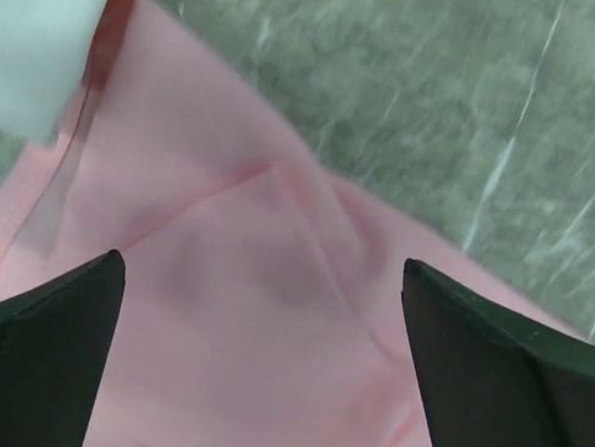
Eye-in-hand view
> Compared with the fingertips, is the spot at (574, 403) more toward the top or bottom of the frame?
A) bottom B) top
A
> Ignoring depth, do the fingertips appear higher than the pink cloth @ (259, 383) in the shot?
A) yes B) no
A
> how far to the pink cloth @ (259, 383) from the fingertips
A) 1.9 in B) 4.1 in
B
